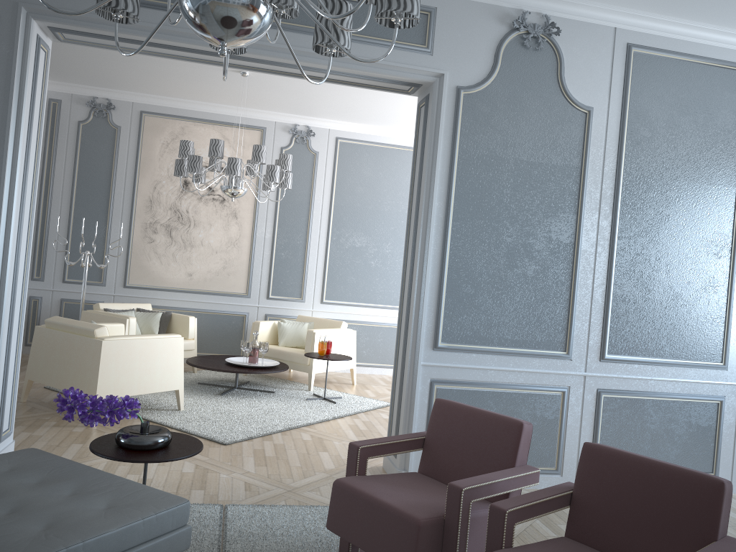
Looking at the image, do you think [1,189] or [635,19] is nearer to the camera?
[1,189]

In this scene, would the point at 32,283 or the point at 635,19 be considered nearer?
the point at 635,19

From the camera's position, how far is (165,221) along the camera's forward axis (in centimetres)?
666

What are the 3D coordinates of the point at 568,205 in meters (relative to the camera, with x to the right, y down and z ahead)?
(1.13, -0.33, 3.61)

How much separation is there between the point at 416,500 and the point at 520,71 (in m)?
2.42

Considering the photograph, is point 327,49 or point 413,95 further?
point 413,95

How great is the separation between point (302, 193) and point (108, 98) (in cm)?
219

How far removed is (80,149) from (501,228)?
4.82 metres

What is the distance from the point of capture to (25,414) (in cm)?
416

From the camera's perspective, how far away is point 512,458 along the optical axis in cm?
234

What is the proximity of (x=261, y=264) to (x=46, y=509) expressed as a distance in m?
5.11

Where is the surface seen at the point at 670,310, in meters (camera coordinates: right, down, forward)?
(1.78, 0.27, 3.75)

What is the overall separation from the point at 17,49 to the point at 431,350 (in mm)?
2534

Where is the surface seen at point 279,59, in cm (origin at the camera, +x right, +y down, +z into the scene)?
(-46, -107, 331)

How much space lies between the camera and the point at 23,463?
2.18m

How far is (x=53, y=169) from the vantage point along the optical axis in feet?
21.1

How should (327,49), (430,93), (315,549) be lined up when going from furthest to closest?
1. (430,93)
2. (315,549)
3. (327,49)

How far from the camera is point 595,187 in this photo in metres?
3.65

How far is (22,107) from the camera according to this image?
3049mm

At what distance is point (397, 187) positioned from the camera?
7.16 meters

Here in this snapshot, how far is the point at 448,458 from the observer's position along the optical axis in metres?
2.54

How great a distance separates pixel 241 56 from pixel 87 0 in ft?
2.52

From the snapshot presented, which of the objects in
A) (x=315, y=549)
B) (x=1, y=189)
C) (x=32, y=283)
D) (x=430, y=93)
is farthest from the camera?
(x=32, y=283)
